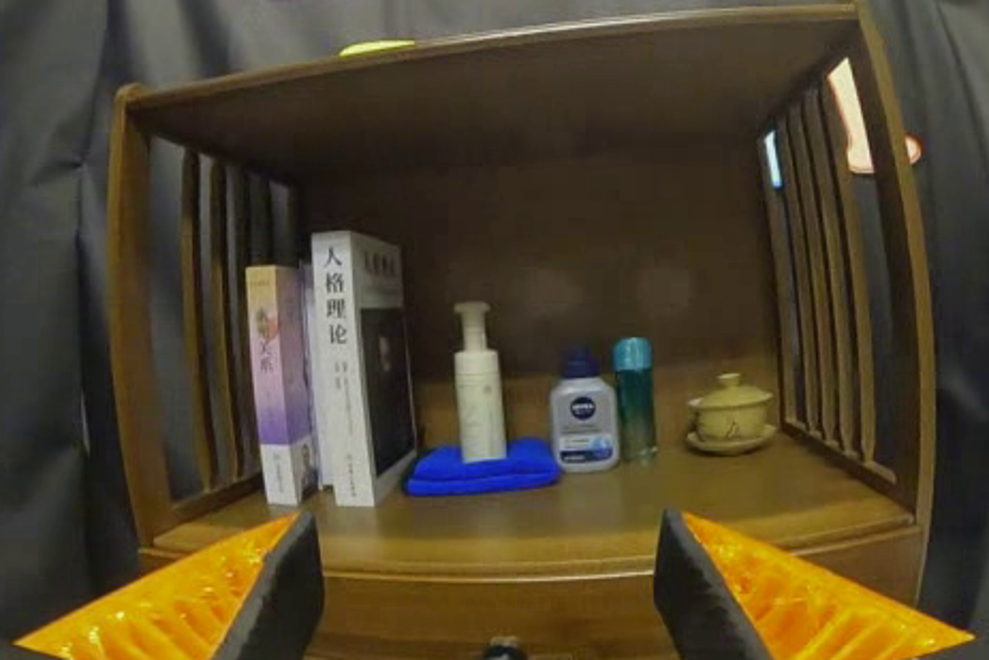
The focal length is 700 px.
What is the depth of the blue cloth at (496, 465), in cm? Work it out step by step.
True size ≈ 12.8 cm
Edges: (411, 474), (554, 460)
Apparent size = sqrt((554 - 411)^2 + (474 - 460)^2) = 144 px
Depth = focal length * true size / apparent size = 700 * 12.8 / 144 = 62.2 cm
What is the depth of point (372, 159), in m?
0.73
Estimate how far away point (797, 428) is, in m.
0.66
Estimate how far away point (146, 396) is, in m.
0.46
